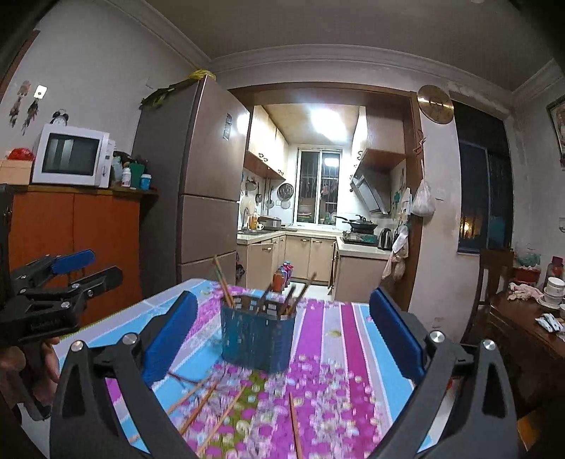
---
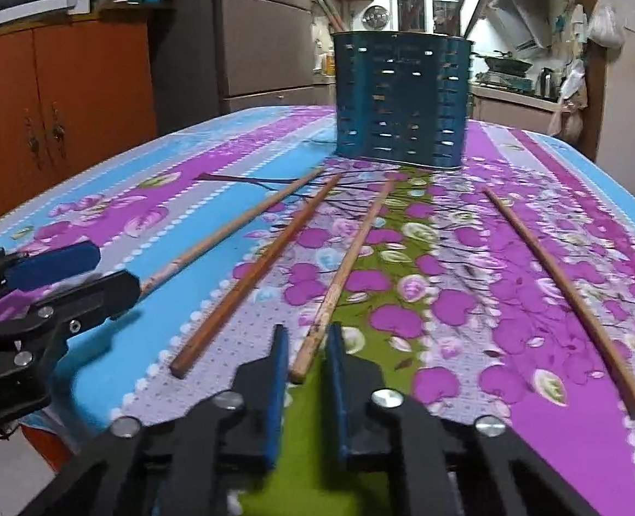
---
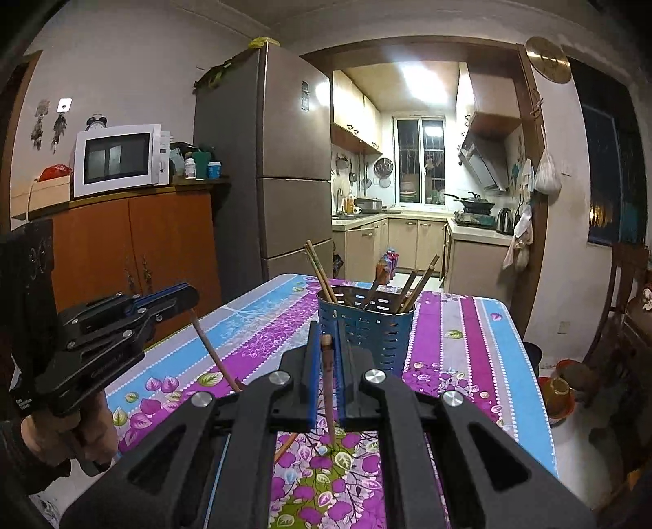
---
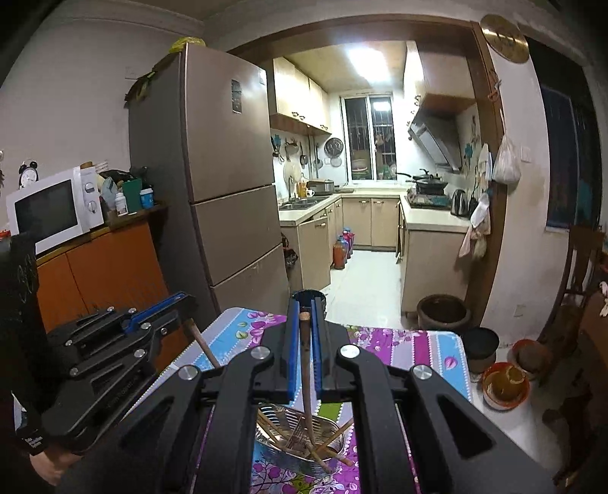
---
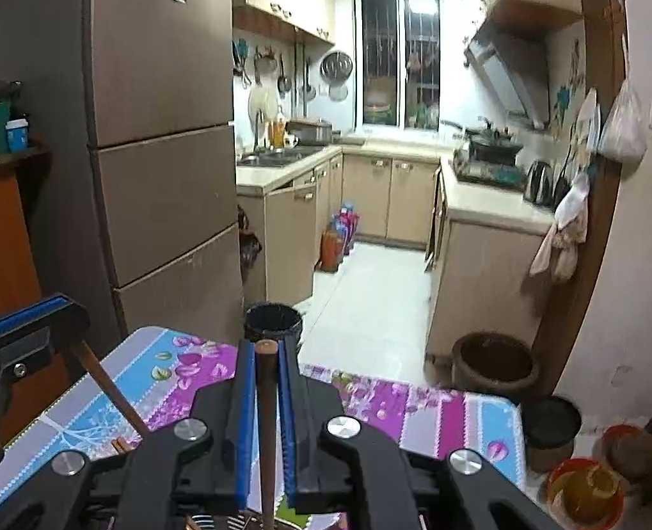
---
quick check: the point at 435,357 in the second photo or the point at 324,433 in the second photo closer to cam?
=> the point at 324,433 in the second photo
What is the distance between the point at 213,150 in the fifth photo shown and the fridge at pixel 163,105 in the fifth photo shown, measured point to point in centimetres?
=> roughly 26.7 centimetres
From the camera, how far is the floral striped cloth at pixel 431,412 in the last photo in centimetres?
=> roughly 61.2 centimetres
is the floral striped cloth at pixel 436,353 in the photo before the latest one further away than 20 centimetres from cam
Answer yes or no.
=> yes
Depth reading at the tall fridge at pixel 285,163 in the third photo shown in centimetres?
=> roughly 104.4 centimetres
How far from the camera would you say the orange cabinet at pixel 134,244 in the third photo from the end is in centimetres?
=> roughly 71.3 centimetres
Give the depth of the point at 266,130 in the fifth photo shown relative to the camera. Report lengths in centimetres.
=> roughly 278.5 centimetres
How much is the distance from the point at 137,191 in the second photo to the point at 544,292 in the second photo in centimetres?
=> roughly 35.0 centimetres
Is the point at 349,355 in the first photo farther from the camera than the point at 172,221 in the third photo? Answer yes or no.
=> no
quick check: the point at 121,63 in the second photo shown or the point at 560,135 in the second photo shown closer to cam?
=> the point at 121,63 in the second photo shown
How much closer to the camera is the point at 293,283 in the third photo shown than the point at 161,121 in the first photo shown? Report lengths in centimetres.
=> 19.9 centimetres
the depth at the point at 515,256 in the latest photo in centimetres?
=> roughly 149.9 centimetres
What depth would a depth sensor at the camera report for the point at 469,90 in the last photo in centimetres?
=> roughly 287.5 centimetres
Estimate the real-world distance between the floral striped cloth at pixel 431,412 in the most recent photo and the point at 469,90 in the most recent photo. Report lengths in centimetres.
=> roughly 299.4 centimetres
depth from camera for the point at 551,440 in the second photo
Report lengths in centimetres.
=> roughly 8.4 centimetres
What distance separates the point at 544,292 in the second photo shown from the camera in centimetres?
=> roughly 15.4 centimetres
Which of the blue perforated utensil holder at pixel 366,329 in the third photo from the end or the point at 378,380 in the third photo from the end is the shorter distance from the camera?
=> the point at 378,380 in the third photo from the end
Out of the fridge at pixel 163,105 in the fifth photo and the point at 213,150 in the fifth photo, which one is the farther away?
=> the point at 213,150 in the fifth photo
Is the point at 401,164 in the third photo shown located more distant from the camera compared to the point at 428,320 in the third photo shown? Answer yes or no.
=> yes
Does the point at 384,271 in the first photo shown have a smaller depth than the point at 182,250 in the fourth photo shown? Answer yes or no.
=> no
